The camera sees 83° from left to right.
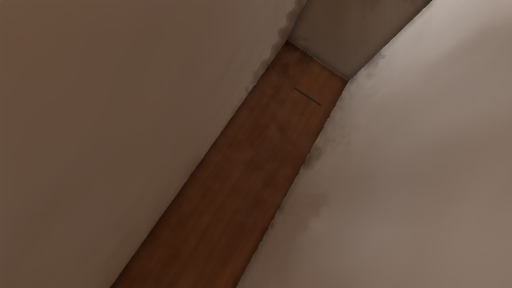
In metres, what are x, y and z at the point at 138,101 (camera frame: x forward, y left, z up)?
(0.292, 0.118, 0.043)

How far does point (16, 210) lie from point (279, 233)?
2.536 feet

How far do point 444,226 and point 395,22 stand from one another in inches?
35.92

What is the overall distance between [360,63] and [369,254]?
100.9cm

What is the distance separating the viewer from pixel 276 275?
715 mm

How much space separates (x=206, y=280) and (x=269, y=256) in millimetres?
268

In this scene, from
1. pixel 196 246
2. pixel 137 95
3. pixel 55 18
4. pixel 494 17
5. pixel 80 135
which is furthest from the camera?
pixel 196 246

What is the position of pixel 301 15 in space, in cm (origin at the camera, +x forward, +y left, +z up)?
(120.7, -18.8, 53.2)

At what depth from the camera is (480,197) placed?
0.307m

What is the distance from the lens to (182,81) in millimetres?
377

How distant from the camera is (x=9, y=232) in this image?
22.2 cm

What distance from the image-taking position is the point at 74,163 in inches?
9.82

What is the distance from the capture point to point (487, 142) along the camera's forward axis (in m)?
0.344

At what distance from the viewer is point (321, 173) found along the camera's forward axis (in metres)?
0.882

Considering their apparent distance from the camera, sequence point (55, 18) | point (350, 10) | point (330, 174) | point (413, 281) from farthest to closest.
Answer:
point (350, 10) → point (330, 174) → point (413, 281) → point (55, 18)

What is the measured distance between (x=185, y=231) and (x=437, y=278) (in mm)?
848

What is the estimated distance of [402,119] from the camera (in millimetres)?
592

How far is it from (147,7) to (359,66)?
120.3cm

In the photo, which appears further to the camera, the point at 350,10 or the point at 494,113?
the point at 350,10

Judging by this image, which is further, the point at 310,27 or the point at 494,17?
the point at 310,27

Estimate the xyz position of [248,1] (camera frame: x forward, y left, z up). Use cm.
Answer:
(43.2, 1.1, 21.1)

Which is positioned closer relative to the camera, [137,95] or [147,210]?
[137,95]

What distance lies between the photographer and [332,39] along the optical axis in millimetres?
1224
